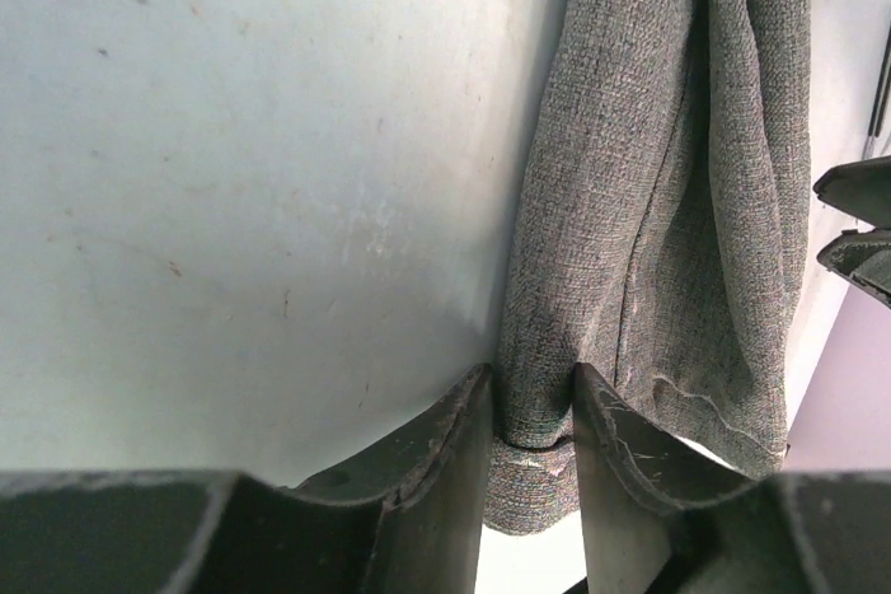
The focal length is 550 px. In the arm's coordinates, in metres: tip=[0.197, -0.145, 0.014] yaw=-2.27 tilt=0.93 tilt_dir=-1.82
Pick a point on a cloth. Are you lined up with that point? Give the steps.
Cloth: pixel (659, 247)
Going straight down, the gripper lands at: (523, 373)
Offset right in the picture ≈ 0.046 m
Offset up in the picture ≈ 0.024 m
Picture right, in the arm's axes = (cos(yaw), sin(yaw)) = (cos(-2.27), sin(-2.27)) = (-0.644, -0.765)
Picture up, in the arm's axes = (-sin(yaw), cos(yaw)) = (0.765, -0.644)
Move = offset right × picture right + offset up × picture up = 0.046 × (-0.644, -0.765) + 0.024 × (0.765, -0.644) = (-0.011, -0.051) m
Goal = tip + move = (0.197, -0.145) + (-0.011, -0.051) = (0.186, -0.196) m
Distance to move = √((-0.011)² + (-0.051)²) = 0.052 m
Lined up (within 0.02 m)? 0.052 ≥ 0.02, so no
